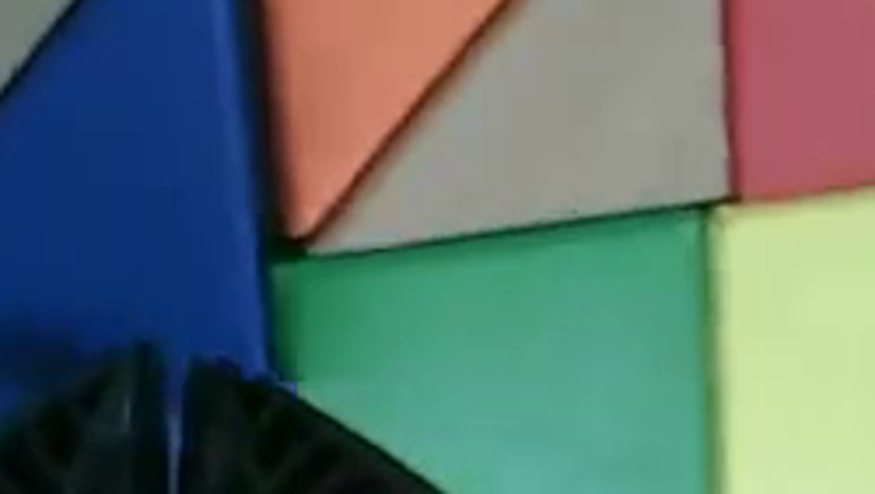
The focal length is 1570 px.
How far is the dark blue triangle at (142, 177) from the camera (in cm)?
12.3
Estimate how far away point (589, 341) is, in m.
0.128
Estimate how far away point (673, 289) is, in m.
0.127
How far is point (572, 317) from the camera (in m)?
0.127
